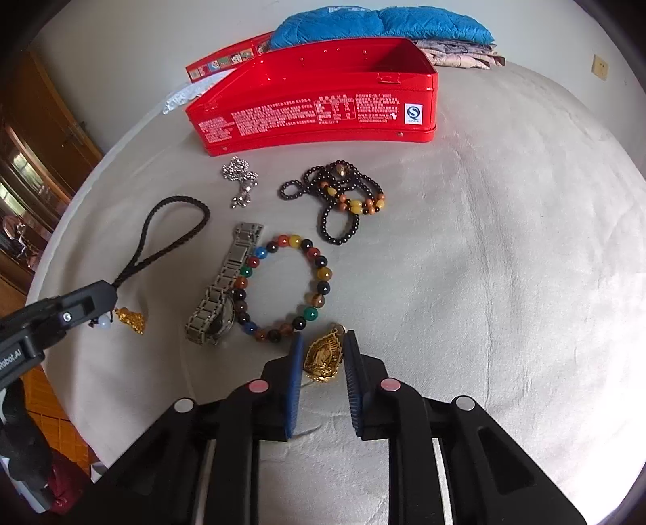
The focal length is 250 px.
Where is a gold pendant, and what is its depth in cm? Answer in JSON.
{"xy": [323, 357], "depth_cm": 12.2}
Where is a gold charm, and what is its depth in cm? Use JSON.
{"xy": [129, 318], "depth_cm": 13.4}
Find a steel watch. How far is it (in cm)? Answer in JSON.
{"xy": [225, 290], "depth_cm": 14.7}
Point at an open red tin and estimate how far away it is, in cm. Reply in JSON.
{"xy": [315, 116], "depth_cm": 18.9}
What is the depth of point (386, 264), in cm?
14.2
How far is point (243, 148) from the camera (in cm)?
23.0
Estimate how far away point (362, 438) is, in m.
0.067
